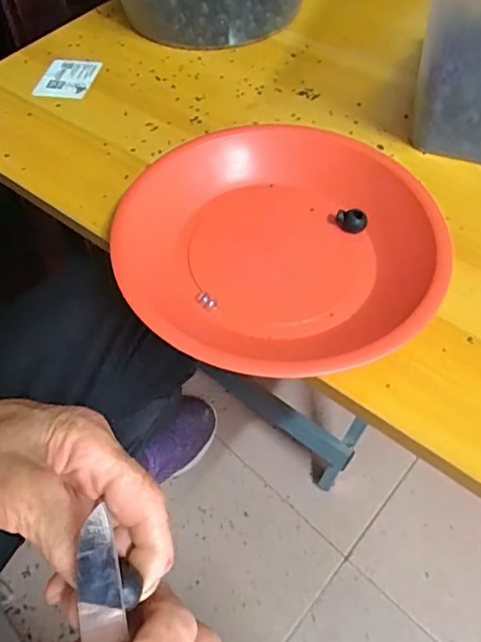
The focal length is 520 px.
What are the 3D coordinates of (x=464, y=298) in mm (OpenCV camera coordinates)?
(133, -15, 323)

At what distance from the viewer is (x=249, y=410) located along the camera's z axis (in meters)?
0.806

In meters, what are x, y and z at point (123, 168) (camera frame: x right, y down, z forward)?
(-0.090, -0.118, 0.386)

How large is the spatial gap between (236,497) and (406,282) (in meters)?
0.522

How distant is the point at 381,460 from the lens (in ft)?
2.586

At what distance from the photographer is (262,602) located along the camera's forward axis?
68.5cm

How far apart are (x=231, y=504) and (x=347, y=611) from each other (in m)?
0.183

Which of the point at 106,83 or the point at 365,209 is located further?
the point at 106,83

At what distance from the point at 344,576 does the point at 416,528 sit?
11.7cm

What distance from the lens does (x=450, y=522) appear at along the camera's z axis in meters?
0.745

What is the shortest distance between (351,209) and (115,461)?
219 mm

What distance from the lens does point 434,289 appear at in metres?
0.294

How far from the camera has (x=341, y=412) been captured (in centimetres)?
81.5

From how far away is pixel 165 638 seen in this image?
0.729ft

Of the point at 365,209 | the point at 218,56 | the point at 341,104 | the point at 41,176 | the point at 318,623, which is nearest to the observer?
the point at 365,209

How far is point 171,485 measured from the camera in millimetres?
749

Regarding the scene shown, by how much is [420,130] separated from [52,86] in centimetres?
32.6

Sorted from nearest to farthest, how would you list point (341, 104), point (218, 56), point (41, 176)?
point (41, 176), point (341, 104), point (218, 56)

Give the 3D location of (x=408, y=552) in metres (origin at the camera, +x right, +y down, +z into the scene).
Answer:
(0.210, 0.290, 0.717)

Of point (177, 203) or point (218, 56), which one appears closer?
point (177, 203)

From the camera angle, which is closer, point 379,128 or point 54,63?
point 379,128

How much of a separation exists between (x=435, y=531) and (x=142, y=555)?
1.999 ft

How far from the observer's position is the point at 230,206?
36.6 cm
